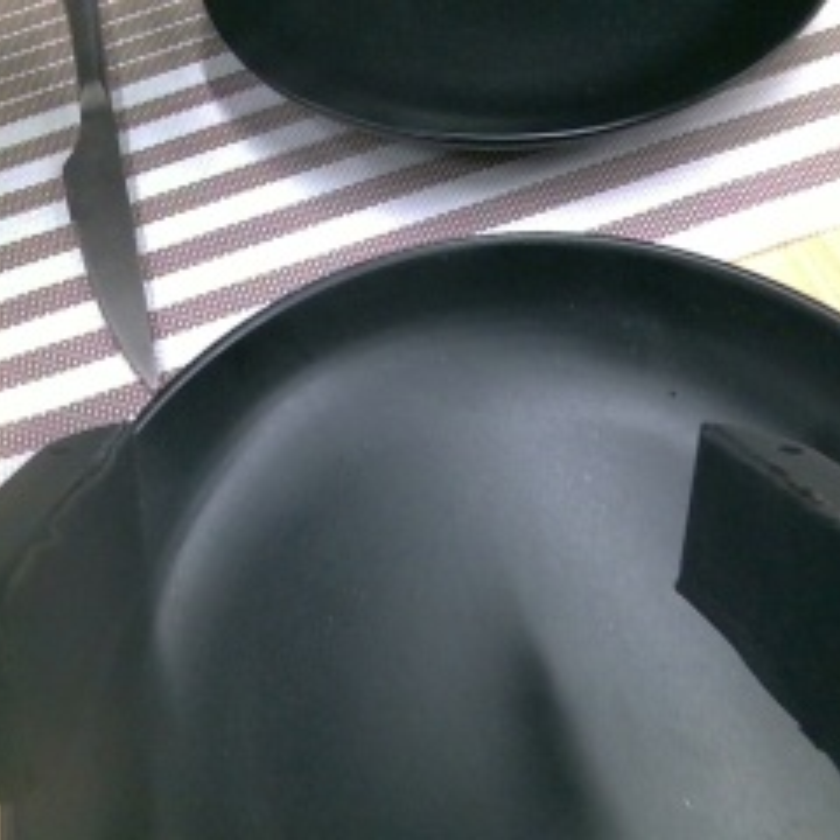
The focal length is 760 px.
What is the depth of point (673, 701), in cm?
15.5
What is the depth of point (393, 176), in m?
0.24
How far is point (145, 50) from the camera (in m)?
0.28
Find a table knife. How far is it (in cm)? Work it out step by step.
Position in the image: (106, 229)
Edge pixels: (67, 202), (129, 191)
Apparent size = √((129 − 67)² + (202 − 191)²) = 63 px
Physical size ≈ 2.2 cm
Depth = focal length × physical size / apparent size = 760 × 2.2 / 63 = 26.5 cm
